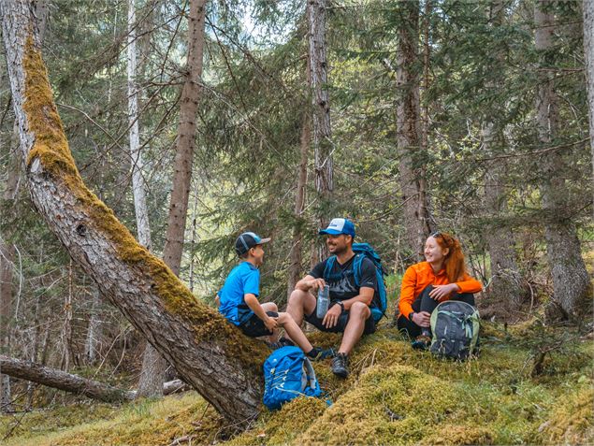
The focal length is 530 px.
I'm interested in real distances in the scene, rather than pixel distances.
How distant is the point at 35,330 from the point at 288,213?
772 centimetres

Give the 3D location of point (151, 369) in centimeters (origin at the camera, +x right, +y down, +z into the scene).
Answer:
(-250, 252, 912)

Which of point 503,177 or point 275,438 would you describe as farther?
point 503,177

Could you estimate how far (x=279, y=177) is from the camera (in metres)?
12.2

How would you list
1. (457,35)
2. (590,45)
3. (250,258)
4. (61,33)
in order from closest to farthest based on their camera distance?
(590,45) → (250,258) → (457,35) → (61,33)

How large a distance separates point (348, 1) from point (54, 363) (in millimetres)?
12293

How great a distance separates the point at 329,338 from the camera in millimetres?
6535

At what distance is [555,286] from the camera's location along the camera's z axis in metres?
9.40

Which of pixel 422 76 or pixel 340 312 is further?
pixel 422 76

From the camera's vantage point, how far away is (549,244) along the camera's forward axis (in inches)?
358

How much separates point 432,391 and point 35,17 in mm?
5574

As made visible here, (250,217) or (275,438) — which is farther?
(250,217)

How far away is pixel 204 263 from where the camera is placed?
436 inches

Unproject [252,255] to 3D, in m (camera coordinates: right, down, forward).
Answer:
(-0.46, 0.33, 5.43)

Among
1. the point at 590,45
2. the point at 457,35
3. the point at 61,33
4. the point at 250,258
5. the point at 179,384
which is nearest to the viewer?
the point at 590,45

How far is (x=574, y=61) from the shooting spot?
8.30 metres

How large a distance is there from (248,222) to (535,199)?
7.08 metres

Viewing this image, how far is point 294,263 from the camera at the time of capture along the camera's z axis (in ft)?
35.1

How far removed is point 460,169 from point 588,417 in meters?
4.56

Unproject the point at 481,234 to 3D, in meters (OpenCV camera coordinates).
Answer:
(2.72, 0.17, 7.83)

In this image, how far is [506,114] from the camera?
30.6 ft

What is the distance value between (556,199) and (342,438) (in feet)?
17.4

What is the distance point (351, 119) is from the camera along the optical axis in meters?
15.3
